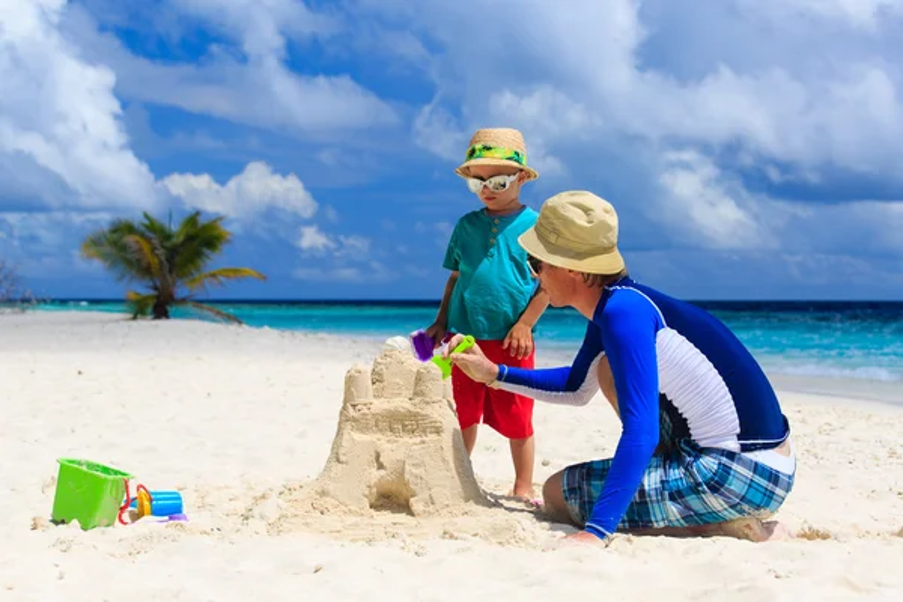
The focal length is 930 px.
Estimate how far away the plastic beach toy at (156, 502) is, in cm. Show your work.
Opposite edges: (129, 504), (183, 504)
True span ≈ 21.7 cm
Span in the image = 183 - 129 = 54 px
Distance from the camera = focal length · true span / span in the image = 930 · 21.7 / 54 = 373.7 cm
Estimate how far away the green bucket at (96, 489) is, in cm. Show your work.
Opposite edges: (55, 486), (123, 501)
True span ≈ 27.1 cm
Span in the image = √((123 - 55)² + (501 - 486)²) = 70 px
Distance from the camera = focal length · true span / span in the image = 930 · 27.1 / 70 = 360.0 cm
